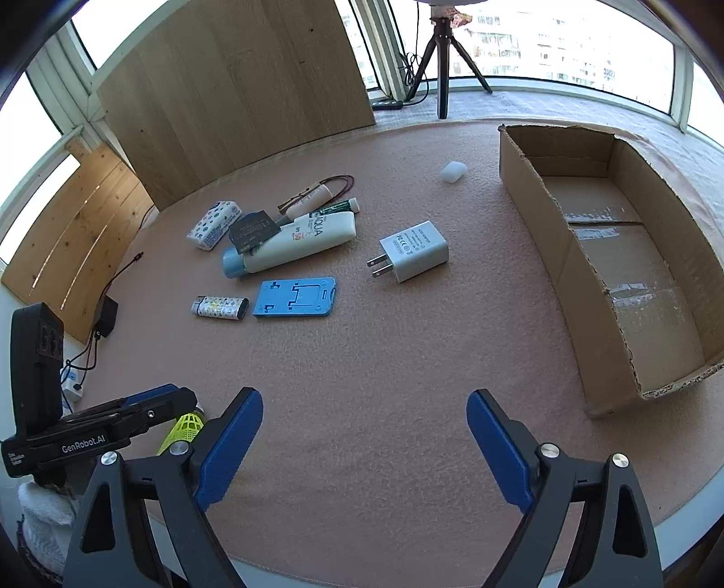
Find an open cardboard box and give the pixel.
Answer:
[634, 272]

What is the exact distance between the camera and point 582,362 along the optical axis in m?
0.141

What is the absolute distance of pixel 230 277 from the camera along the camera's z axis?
0.272m

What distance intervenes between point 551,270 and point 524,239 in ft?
0.146

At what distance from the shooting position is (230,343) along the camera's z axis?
24.3 cm

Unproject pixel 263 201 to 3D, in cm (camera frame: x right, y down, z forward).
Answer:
(-14.2, -15.9, 35.5)

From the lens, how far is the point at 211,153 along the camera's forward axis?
0.427 m

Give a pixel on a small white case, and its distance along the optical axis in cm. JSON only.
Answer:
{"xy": [453, 172], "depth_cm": 25.9}

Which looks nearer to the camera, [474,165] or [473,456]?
[473,456]

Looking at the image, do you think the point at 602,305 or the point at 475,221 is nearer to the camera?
the point at 602,305

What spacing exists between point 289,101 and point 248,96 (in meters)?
0.079

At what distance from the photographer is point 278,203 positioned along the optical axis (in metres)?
0.339

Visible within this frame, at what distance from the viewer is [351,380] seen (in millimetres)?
195

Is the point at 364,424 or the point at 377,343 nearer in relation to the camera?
the point at 364,424

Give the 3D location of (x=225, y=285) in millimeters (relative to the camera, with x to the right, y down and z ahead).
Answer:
(-155, -33, 287)

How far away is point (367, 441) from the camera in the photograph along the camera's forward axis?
0.558ft

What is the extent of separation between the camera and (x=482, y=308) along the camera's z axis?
0.630 feet

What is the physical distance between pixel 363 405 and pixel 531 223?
20.0 cm

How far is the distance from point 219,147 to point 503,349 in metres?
0.569
